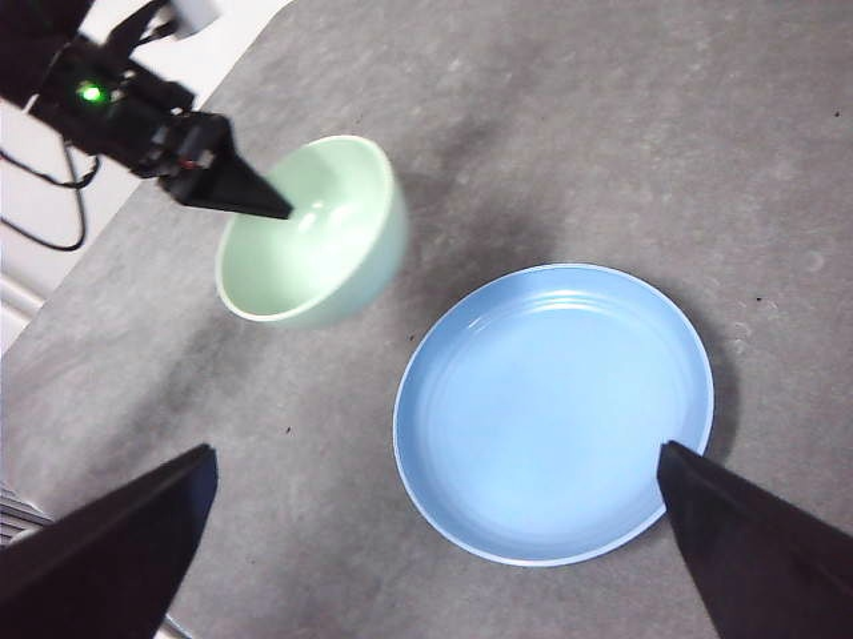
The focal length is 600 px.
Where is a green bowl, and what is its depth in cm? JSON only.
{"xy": [307, 269], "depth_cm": 43.0}
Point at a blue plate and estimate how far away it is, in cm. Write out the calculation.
Pixel: (543, 396)
Edges: (463, 547), (638, 279)
Span in the image = sqrt((638 - 463)^2 + (547 - 279)^2) = 320 px
Physical span: about 19.5 cm
Distance from the camera = focal length * physical span / span in the image = 600 * 19.5 / 320 = 36.6 cm
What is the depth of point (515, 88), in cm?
58.6
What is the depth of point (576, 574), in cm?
33.1
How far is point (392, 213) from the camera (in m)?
0.353
